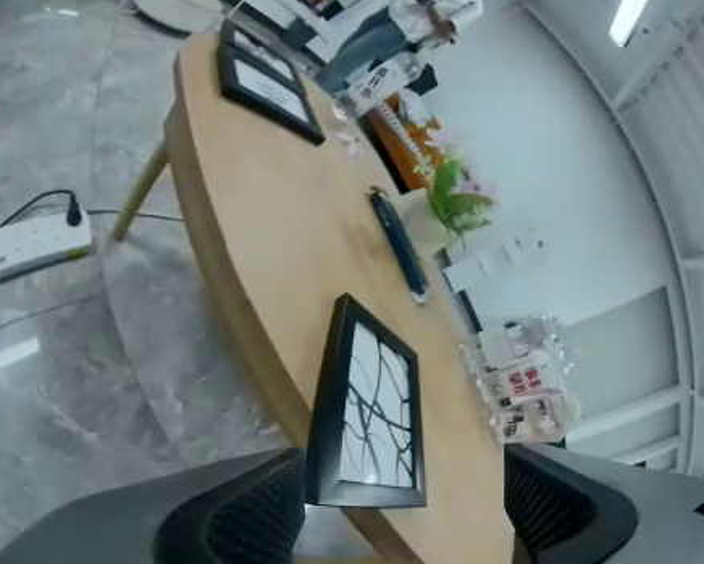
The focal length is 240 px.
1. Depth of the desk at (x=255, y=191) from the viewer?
20.2 cm.
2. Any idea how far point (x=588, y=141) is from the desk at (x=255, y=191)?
Around 349.2 cm.
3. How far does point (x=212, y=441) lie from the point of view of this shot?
It's about 42.2 cm away.
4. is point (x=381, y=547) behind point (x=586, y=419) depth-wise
no
